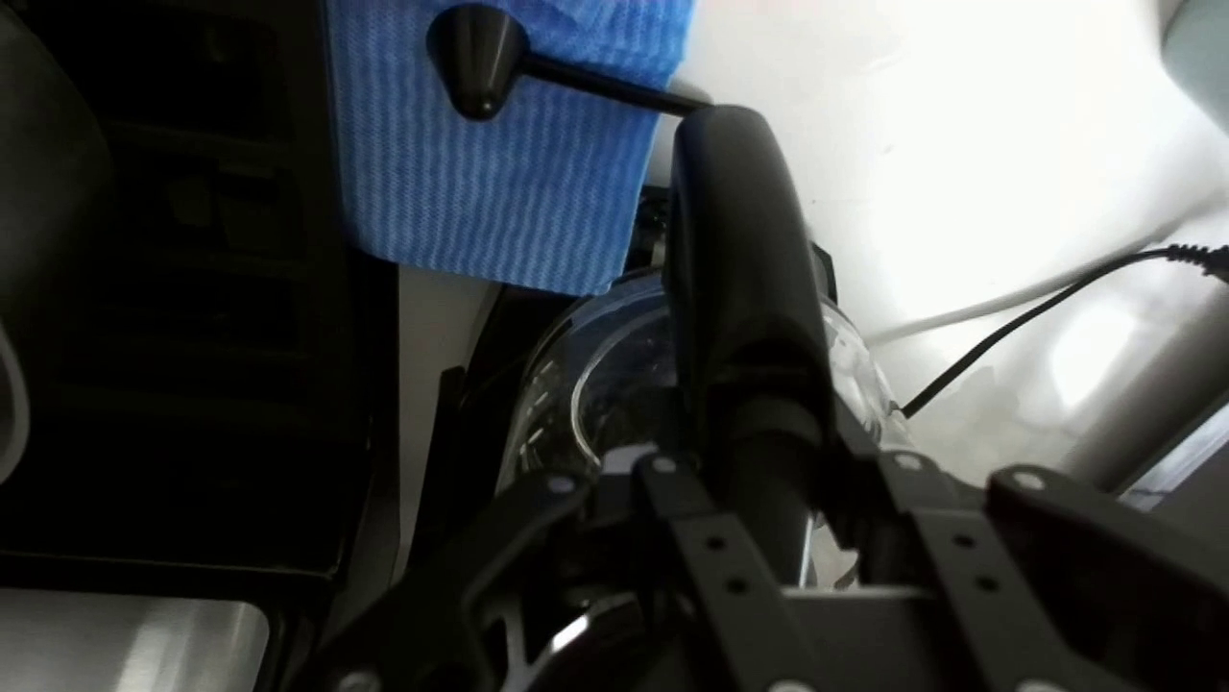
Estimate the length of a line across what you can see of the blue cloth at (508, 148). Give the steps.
Physical size ≈ 11.8 cm
Edges: (338, 148), (650, 148)
Size in the image = 650 - 338 = 312 px
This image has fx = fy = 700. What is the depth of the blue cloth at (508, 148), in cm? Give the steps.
Distance = focal length × physical size / size in the image = 700 × 11.8 / 312 = 26.5 cm
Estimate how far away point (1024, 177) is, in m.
0.308
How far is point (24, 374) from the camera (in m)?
0.189
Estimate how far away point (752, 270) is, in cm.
15.7
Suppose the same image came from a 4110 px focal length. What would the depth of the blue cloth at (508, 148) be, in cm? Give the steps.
Distance = focal length × physical size / size in the image = 4110 × 11.8 / 312 = 155.4 cm
